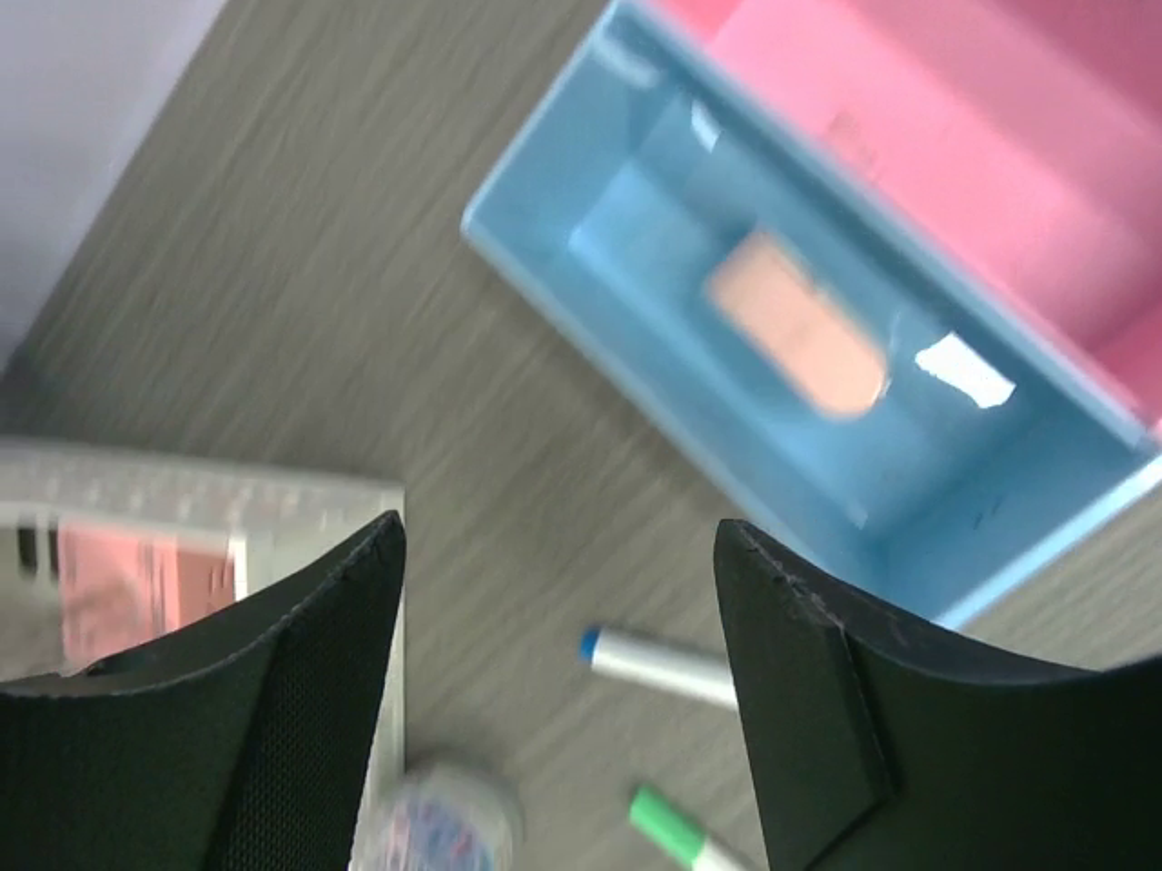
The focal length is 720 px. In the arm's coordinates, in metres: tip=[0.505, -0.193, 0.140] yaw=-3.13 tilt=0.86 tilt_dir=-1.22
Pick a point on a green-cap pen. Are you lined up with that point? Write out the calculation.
Green-cap pen: at (679, 835)
Spot straight below the gripper: (688, 463)
Offset right in the picture ≈ -0.001 m
Offset up in the picture ≈ -0.143 m
Picture right, in the arm's axes = (cos(yaw), sin(yaw)) = (cos(-3.13), sin(-3.13)) = (-1.000, -0.012)
Picture up, in the arm's axes = (-sin(yaw), cos(yaw)) = (0.012, -1.000)
Move = offset right × picture right + offset up × picture up = -0.001 × (-1.000, -0.012) + (-0.143) × (0.012, -1.000) = (-0.001, 0.143) m
Goal = tip + move = (0.505, -0.193) + (-0.001, 0.143) = (0.504, -0.050) m
Length of the move = √((-0.001)² + 0.143²) = 0.143 m
Lined up (within 0.02 m)? 0.143 ≥ 0.02, so no
